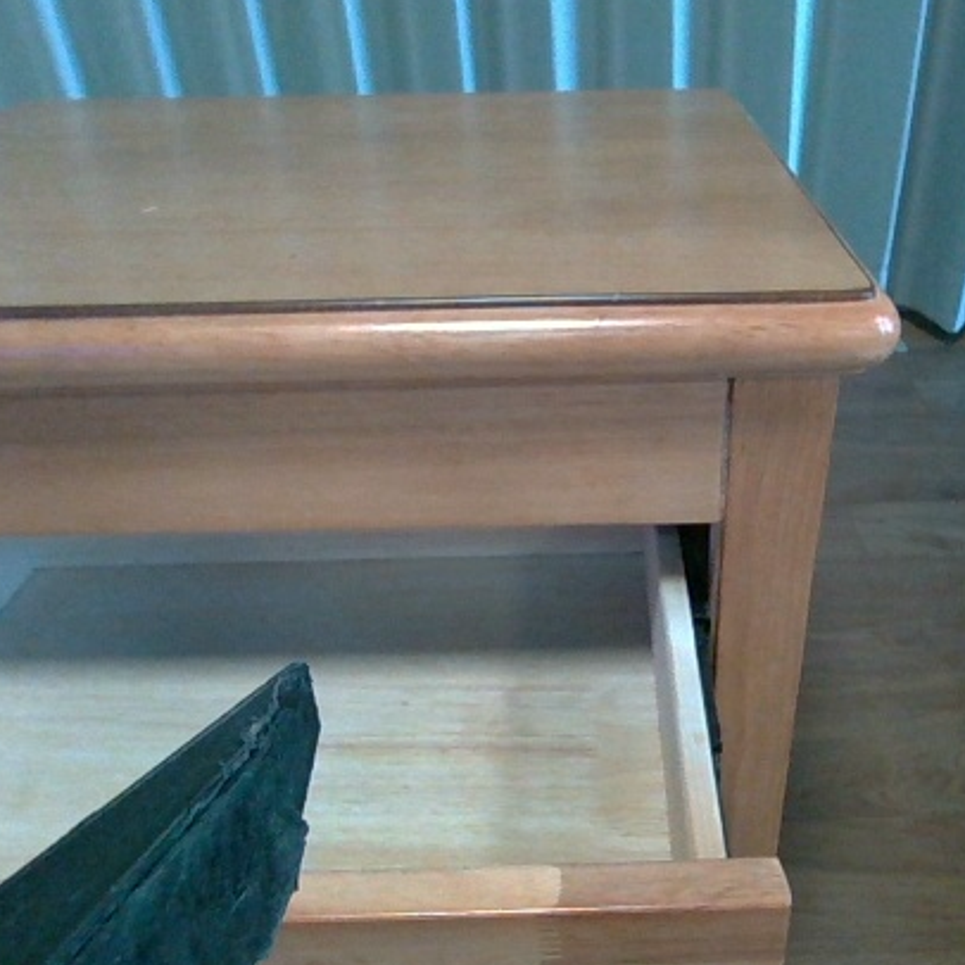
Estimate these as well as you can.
Input: I want to know the distance between the gripper fingertips and the drawer at <680, 730>. Roughly is fine. Answer in a sentence.
Output: The fingertips are 23cm from the drawer at <680, 730>.
